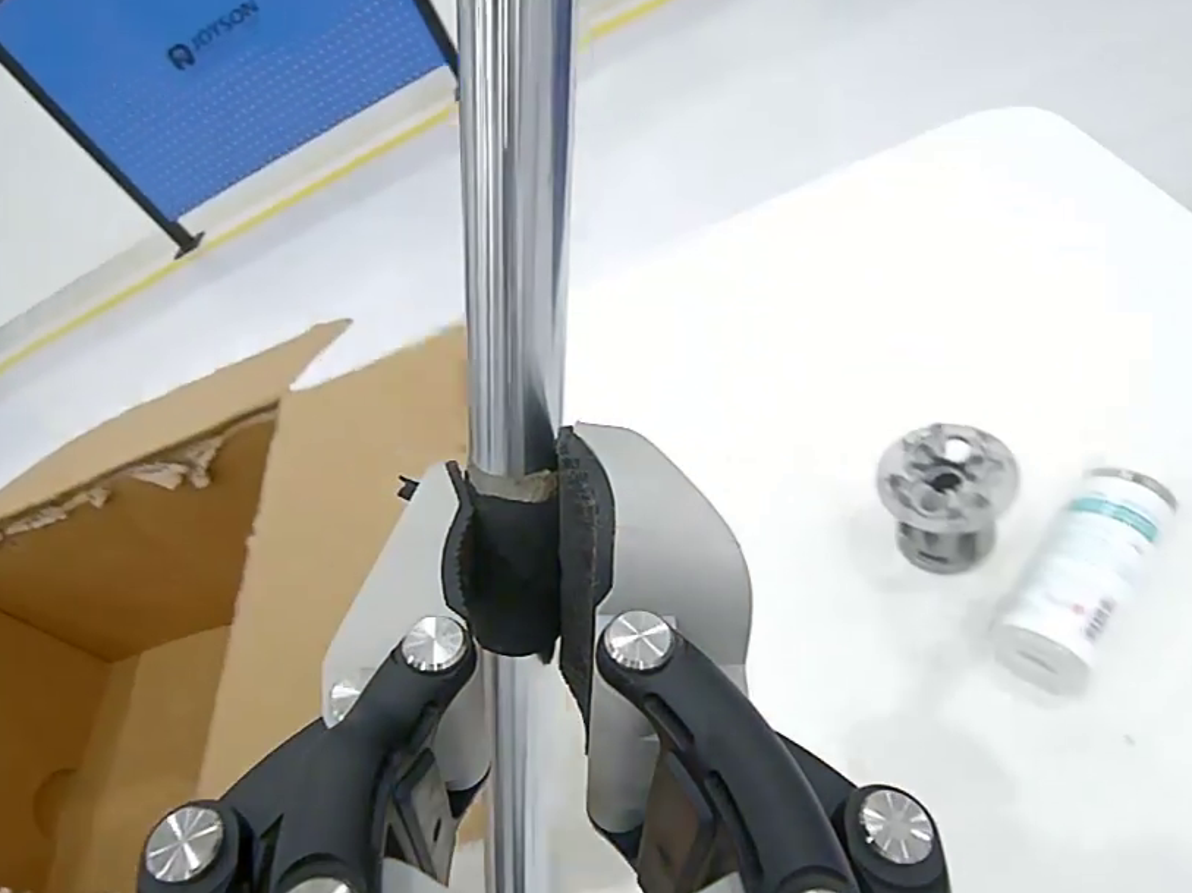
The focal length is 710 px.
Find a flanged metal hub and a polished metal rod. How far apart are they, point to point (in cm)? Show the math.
Flanged metal hub: pixel (949, 496), depth ≈ 29.8 cm
Polished metal rod: pixel (518, 142), depth ≈ 10.4 cm
Gap in the image plane ≈ 17.5 cm
Depth gap = 29.8 - 10.4 = 19.4 cm
Distance = sqrt(gap in the image plane^2 + depth gap^2) = sqrt(17.5^2 + 19.4^2) = 26.1 cm
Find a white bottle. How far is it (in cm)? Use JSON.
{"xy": [1084, 581], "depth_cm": 27.1}
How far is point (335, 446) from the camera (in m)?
0.312
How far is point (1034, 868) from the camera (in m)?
0.253
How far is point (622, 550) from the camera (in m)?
0.098
